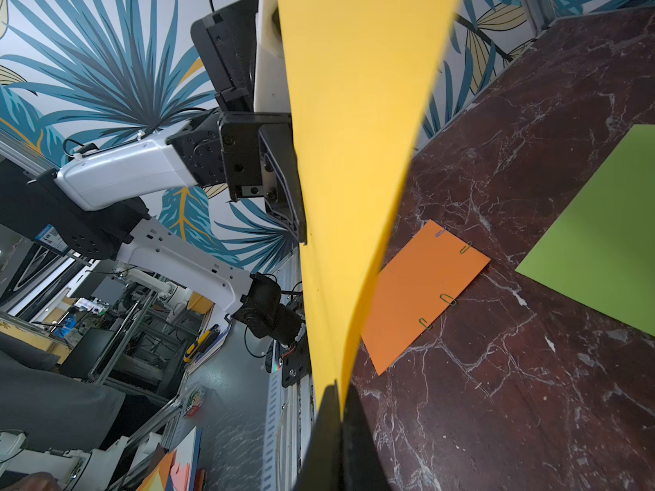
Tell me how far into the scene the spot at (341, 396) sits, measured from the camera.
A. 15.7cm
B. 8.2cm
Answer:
B
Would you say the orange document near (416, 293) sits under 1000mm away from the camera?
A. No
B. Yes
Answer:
B
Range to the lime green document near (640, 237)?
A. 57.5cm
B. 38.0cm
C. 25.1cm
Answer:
C
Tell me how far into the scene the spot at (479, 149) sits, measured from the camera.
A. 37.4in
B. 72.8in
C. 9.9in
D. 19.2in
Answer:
D
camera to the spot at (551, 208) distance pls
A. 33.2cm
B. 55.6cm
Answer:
A
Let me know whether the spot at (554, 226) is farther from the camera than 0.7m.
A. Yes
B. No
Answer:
B
